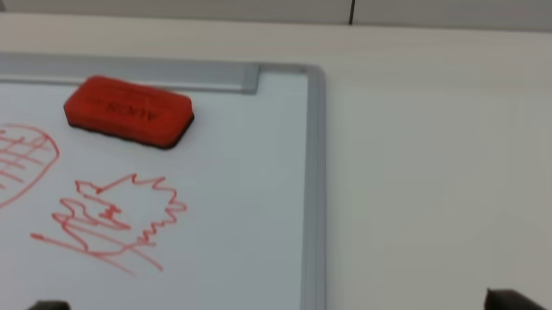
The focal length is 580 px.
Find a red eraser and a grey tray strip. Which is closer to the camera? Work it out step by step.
Red eraser: pixel (130, 112), depth ≈ 50.9 cm
Grey tray strip: pixel (7, 63), depth ≈ 59.1 cm
Depths: 50.9 < 59.1
Answer: red eraser
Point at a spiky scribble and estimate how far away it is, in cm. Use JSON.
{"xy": [114, 222], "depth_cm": 45.2}
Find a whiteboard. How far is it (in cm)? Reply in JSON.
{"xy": [314, 232], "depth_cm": 44.2}
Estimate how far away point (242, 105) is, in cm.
54.3
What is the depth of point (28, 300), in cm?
40.5
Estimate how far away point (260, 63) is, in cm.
58.7
